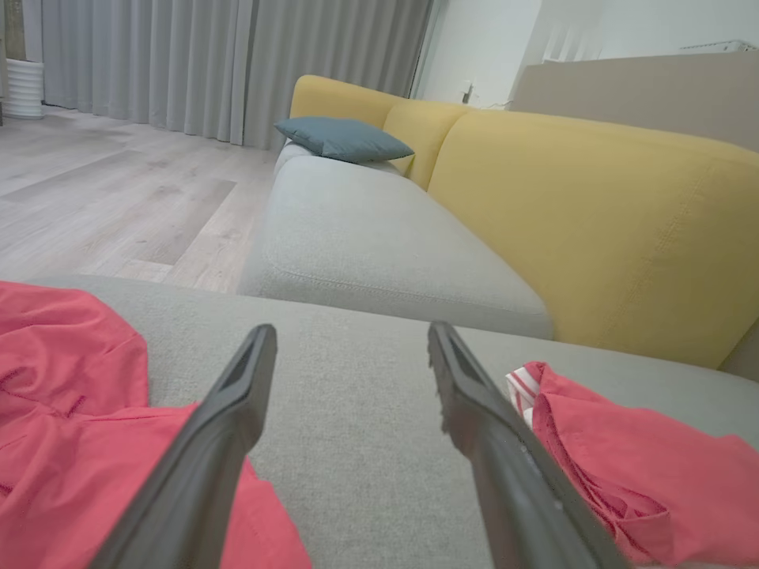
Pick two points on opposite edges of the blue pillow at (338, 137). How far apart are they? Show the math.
Actual span ≈ 64.5 cm
Endpoints: (275, 125), (413, 153)
Span in the image = √((413 − 275)² + (153 − 125)²) = 141 px
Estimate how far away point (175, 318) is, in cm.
36.1
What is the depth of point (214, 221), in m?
1.638
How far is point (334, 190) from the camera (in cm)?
102.4
